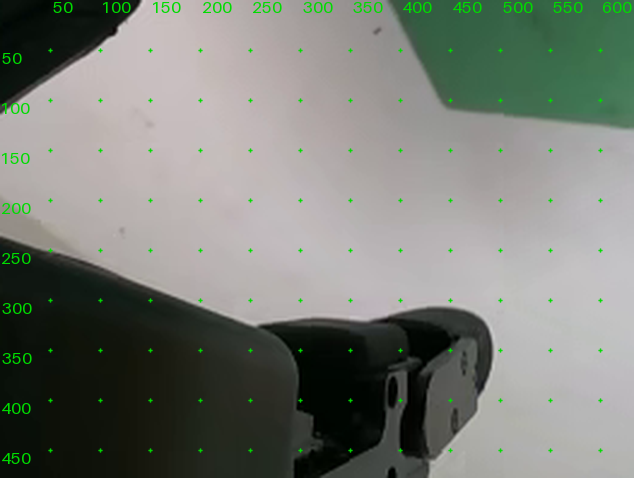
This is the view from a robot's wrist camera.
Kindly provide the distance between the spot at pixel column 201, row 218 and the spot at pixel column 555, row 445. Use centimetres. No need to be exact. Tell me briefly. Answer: Estimated: 21 centimetres.
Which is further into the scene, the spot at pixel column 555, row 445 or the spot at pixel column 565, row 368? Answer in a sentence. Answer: The spot at pixel column 555, row 445 is the farther one.
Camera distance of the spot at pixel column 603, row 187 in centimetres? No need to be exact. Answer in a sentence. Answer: I'd say 28 centimetres.
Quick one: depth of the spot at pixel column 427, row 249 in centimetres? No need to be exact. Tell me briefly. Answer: Somewhere near 38 centimetres.
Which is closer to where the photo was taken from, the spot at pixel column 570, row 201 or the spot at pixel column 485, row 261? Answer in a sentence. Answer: It's the spot at pixel column 570, row 201.
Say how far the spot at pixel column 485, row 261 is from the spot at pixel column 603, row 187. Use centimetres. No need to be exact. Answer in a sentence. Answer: That's roughly 9 centimetres.
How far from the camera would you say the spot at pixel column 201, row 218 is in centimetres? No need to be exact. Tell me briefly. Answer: 48 centimetres or so.
